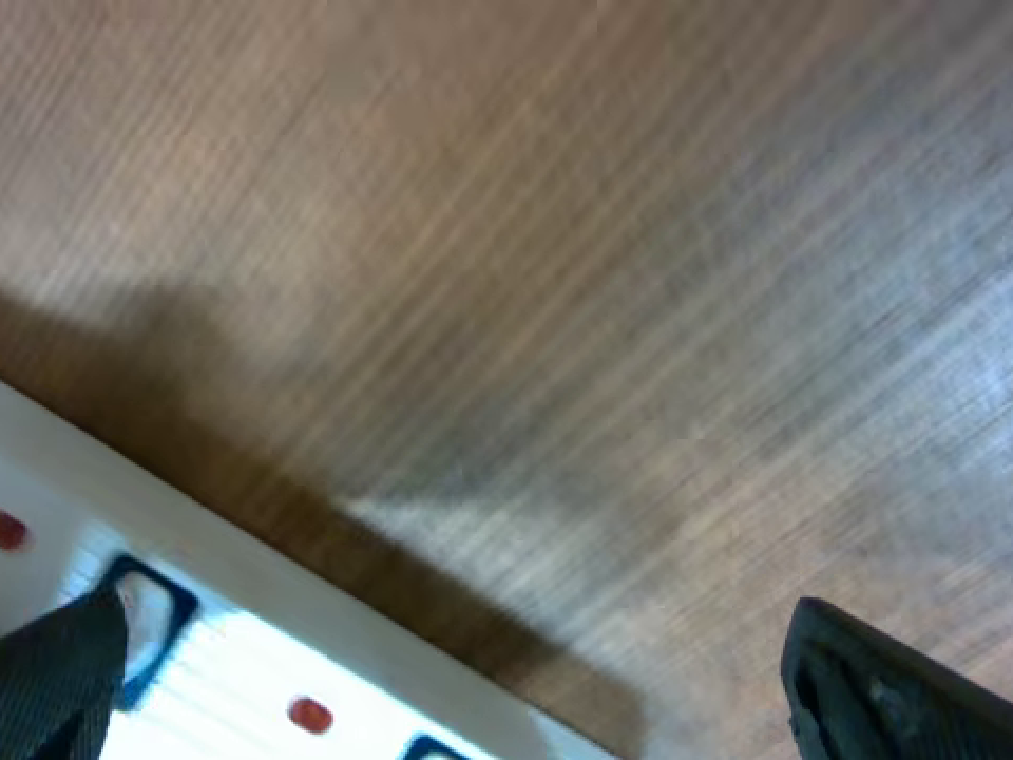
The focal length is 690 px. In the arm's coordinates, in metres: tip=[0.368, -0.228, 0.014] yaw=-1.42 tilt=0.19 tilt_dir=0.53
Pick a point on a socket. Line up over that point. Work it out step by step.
Socket: at (43, 571)
Where the gripper would land: (465, 548)
Offset right in the picture ≈ -0.062 m
Offset up in the picture ≈ 0.003 m
Picture right, in the arm's axes = (cos(yaw), sin(yaw)) = (cos(-1.42), sin(-1.42)) = (0.150, -0.989)
Picture up, in the arm's axes = (-sin(yaw), cos(yaw)) = (0.989, 0.150)
Move = offset right × picture right + offset up × picture up = -0.062 × (0.150, -0.989) + 0.003 × (0.989, 0.150) = (-0.006, 0.062) m
Target = tip + move = (0.368, -0.228) + (-0.006, 0.062) = (0.362, -0.166) m
Distance to move = √((-0.006)² + 0.062²) = 0.062 m
Lined up before the move (within 0.02 m)? 0.062 ≥ 0.02, so no
